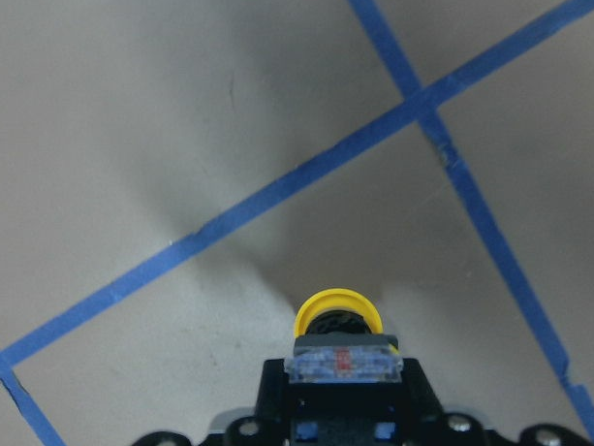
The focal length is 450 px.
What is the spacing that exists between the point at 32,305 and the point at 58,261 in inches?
1.05

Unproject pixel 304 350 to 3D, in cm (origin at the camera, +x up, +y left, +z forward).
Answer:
(-4.3, -0.3, 15.3)

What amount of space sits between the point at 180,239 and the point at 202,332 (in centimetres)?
4.7

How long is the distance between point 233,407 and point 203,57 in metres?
0.170

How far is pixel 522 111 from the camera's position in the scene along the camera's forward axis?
0.205 m

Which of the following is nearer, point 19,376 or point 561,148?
point 561,148

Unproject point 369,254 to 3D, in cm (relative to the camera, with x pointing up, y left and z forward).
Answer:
(-1.5, -3.5, 21.5)

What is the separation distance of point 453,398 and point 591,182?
0.123 metres

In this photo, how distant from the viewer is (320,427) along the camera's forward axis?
14.0cm

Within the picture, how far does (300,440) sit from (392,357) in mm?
39

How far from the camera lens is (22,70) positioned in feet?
0.680

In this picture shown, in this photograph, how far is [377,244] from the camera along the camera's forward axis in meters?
0.214

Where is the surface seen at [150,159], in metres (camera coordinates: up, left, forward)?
(0.030, 0.068, 0.212)

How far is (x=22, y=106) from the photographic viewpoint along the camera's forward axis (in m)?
0.210

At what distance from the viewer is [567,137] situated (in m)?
0.206

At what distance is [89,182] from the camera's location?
0.214 meters

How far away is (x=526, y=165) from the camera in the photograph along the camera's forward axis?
0.682 ft

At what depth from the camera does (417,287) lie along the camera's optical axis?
216 mm

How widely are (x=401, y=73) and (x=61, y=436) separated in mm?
246
